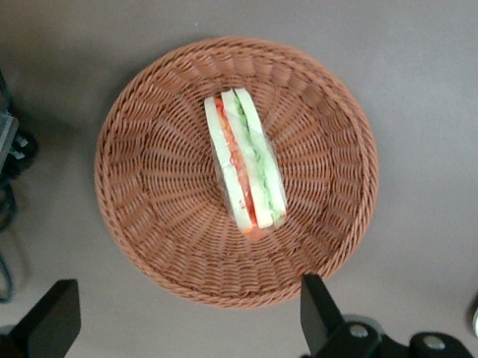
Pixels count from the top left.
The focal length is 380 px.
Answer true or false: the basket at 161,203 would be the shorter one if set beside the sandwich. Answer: False
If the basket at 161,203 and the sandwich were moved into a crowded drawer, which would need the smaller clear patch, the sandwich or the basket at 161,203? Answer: The sandwich
